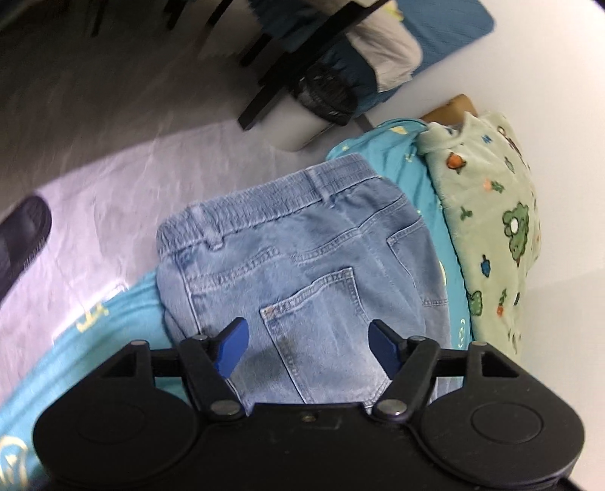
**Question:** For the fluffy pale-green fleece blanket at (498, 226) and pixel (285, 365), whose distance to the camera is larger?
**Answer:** fluffy pale-green fleece blanket at (498, 226)

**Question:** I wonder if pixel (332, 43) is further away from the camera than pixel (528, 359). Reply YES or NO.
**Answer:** NO

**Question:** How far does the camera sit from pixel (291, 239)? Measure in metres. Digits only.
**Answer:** 0.307

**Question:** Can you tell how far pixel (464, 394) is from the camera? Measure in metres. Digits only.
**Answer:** 0.059

